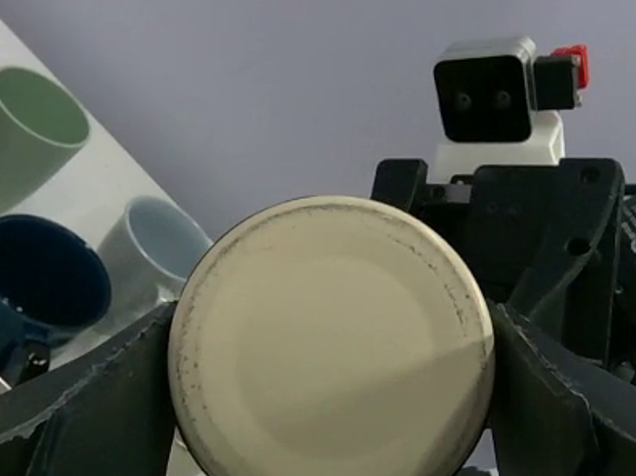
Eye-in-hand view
Operator: From the camera's perspective, if the gripper moves sideways to knock the navy mug at column 28, row 286 aside, is the gripper side closest to the navy mug at column 28, row 286 its left or right?
Robot: left
Operator: Which half of the frame is the worse place to drop a tool that must not touch the navy mug at column 28, row 286, right or left?
Robot: left
Operator: If you rotated this photo by 180 degrees, would the sage green mug at column 10, row 157 be the lower of the two, compared with the navy mug at column 28, row 286?
Robot: yes
